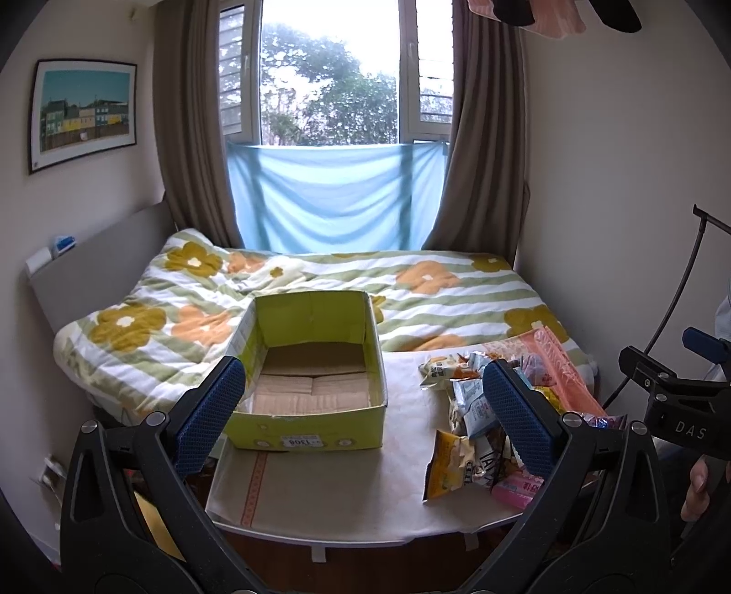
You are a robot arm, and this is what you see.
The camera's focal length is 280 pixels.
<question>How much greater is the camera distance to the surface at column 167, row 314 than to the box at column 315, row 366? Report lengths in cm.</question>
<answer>About 31.8 cm.</answer>
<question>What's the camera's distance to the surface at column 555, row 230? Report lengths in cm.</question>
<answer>About 112.0 cm.</answer>
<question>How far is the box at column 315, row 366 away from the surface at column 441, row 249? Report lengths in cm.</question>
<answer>About 124.3 cm.</answer>
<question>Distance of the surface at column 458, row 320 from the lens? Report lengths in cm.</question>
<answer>About 99.3 cm.</answer>
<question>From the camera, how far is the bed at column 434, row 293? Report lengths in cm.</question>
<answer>About 116.9 cm.</answer>
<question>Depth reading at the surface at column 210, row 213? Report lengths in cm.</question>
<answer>About 145.8 cm.</answer>
